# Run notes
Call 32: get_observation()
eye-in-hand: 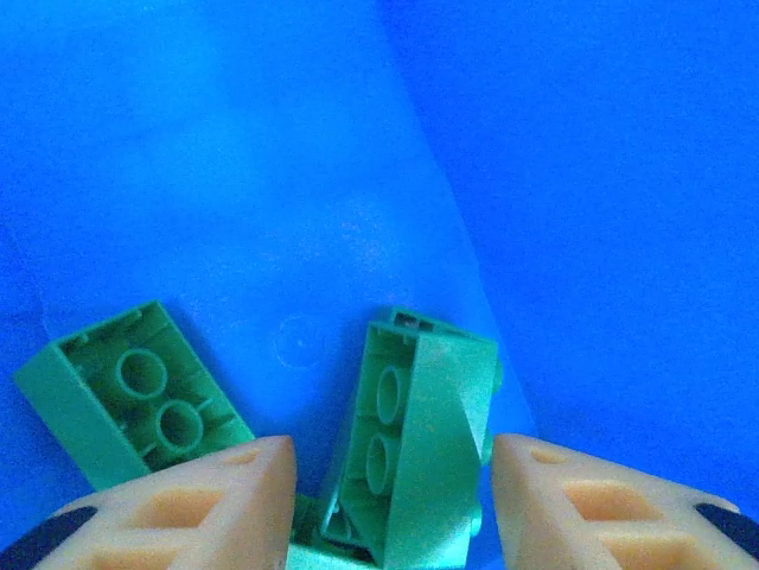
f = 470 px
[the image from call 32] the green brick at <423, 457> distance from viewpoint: 9 centimetres
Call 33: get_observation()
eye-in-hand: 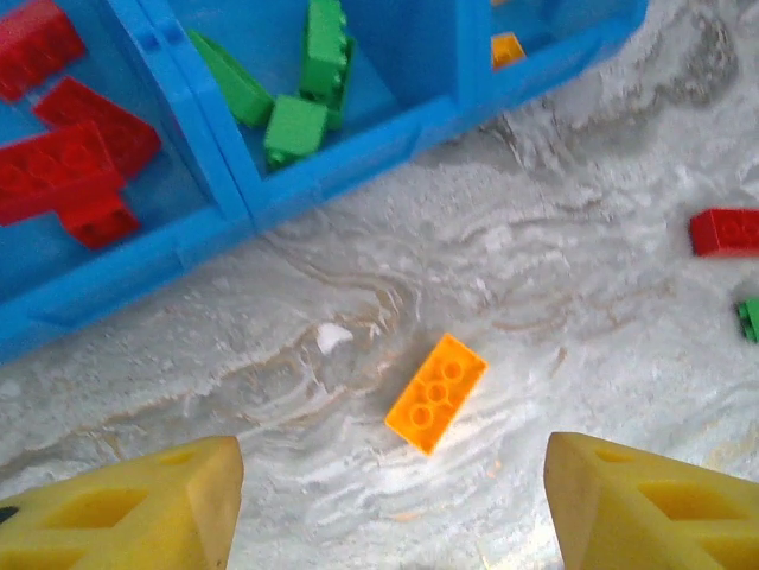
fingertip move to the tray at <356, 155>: left 2 centimetres, up 2 centimetres, forward 20 centimetres
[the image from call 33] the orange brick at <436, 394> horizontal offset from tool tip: right 3 centimetres
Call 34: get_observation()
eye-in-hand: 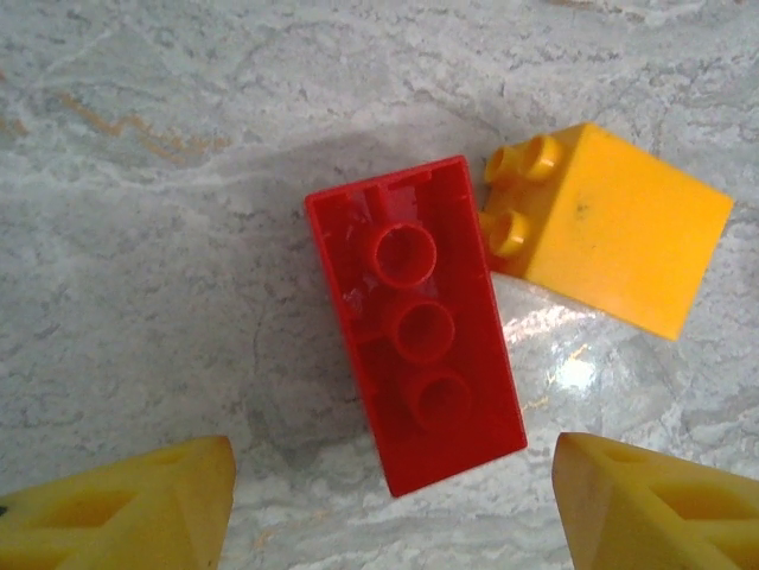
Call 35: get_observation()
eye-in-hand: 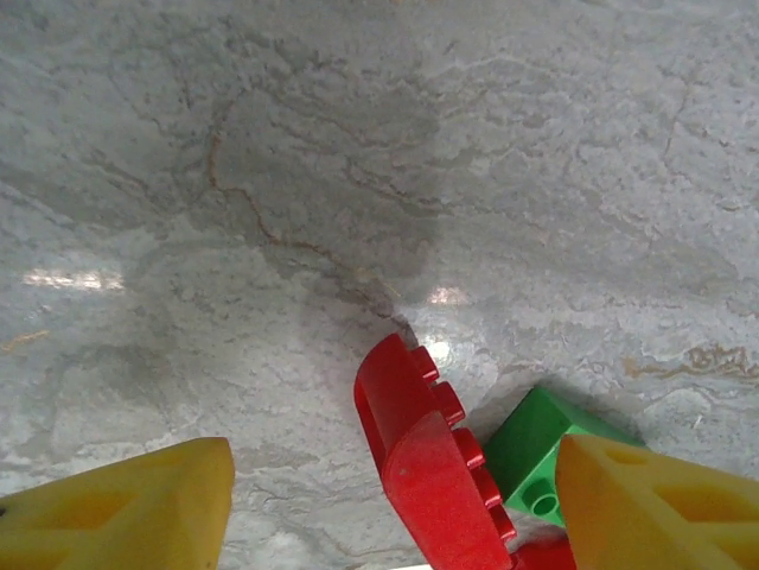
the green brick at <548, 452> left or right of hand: right
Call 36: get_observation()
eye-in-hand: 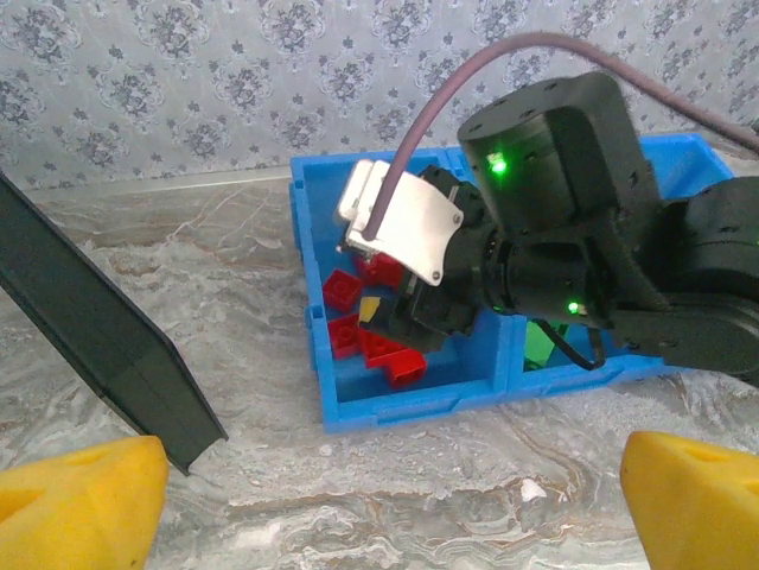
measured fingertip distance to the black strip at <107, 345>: 22 centimetres
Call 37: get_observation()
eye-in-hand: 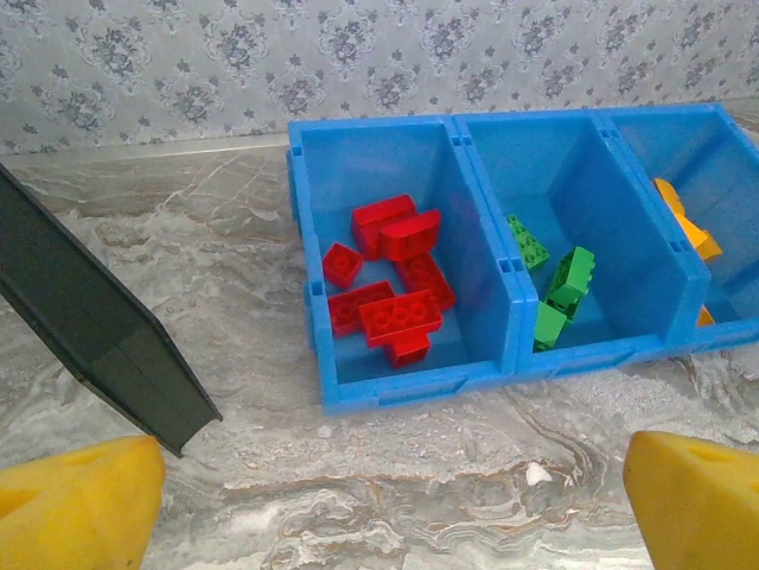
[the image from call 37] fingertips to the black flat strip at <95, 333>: 20 centimetres
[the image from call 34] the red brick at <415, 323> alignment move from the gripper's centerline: right 0 centimetres, up 2 centimetres
